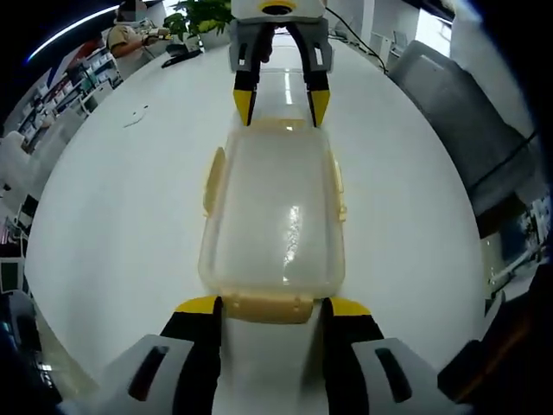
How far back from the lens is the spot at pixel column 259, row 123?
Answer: 20.6 centimetres
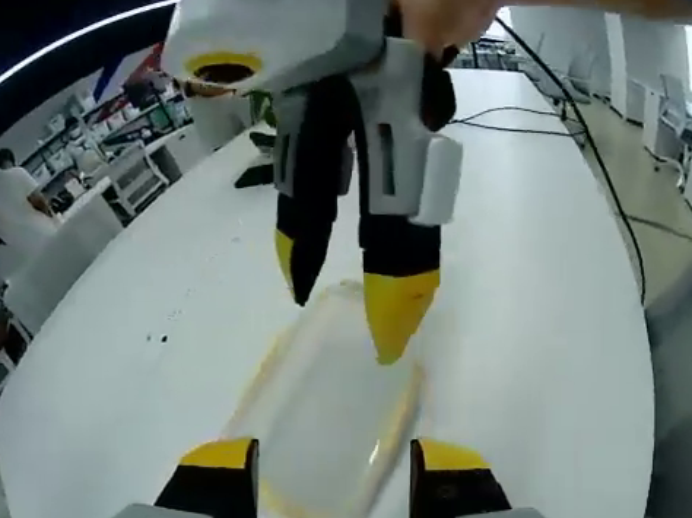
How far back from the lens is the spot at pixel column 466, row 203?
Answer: 43.2 centimetres
